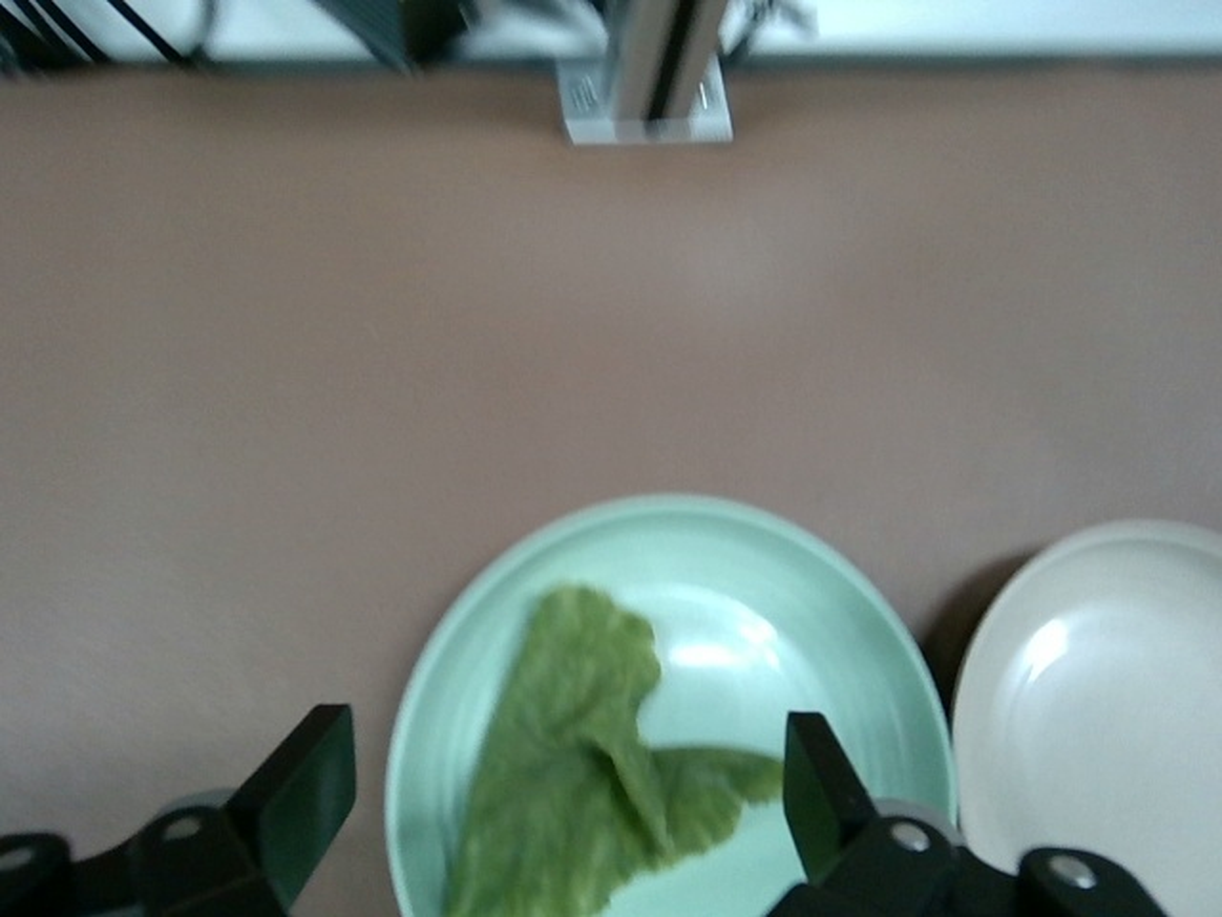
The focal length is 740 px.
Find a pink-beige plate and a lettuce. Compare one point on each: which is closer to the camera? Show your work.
Pink-beige plate: at (1108, 707), depth ≈ 29.5 cm
Lettuce: at (573, 784), depth ≈ 25.2 cm
Depths: 25.2 < 29.5
Closer: lettuce
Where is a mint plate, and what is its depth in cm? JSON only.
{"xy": [802, 612], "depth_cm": 27.9}
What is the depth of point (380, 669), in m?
0.271
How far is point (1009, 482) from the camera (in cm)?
32.5
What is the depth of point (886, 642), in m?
0.267
